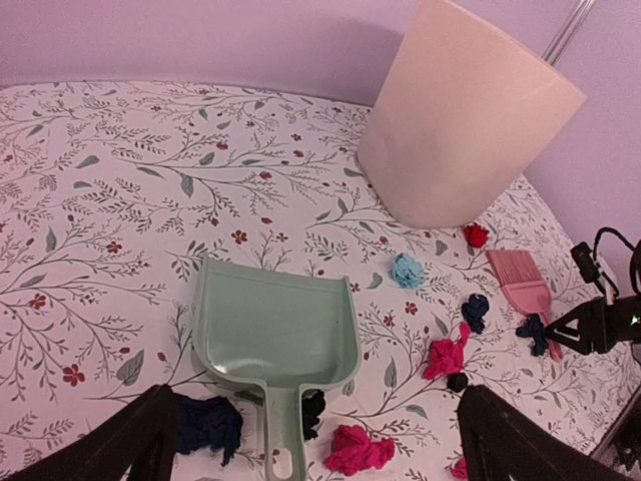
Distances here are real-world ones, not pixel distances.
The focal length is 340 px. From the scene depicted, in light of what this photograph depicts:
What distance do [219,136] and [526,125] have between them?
37.8 cm

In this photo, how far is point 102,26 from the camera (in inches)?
15.39

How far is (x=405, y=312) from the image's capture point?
0.35m

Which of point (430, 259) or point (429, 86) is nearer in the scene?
point (429, 86)

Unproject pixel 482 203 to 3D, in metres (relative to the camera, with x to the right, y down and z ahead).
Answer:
(0.226, -0.044, 0.431)

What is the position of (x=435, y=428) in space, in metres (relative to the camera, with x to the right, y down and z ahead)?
(0.110, 0.180, 0.273)

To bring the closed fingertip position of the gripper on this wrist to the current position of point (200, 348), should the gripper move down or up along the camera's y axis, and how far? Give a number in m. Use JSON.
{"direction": "down", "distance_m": 0.034}

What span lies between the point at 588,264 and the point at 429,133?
10.73 inches

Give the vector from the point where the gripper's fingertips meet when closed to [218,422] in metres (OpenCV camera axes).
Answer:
(-0.072, 0.083, 0.122)

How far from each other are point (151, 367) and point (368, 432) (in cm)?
18.6

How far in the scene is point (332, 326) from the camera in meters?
0.31

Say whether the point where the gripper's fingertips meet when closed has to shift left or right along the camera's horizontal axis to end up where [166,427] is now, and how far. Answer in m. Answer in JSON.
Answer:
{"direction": "left", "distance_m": 0.049}

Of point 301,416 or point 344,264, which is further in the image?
point 344,264

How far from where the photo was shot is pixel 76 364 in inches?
8.25

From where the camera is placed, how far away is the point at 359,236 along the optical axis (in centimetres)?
40.0

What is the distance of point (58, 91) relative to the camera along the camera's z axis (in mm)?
392

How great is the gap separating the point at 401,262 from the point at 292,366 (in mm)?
168

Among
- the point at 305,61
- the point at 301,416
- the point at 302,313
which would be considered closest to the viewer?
the point at 301,416

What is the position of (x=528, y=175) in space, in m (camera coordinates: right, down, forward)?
(0.559, -0.159, 0.780)

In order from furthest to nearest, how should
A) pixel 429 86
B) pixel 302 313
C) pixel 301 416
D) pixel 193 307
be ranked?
pixel 429 86 → pixel 302 313 → pixel 193 307 → pixel 301 416

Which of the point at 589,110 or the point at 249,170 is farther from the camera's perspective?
the point at 589,110

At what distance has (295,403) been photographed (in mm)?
229

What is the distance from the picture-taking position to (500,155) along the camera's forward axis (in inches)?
13.32

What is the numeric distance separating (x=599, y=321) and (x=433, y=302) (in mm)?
221

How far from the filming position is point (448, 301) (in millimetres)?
382

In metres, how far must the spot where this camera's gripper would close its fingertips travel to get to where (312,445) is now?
0.18

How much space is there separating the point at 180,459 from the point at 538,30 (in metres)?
1.00
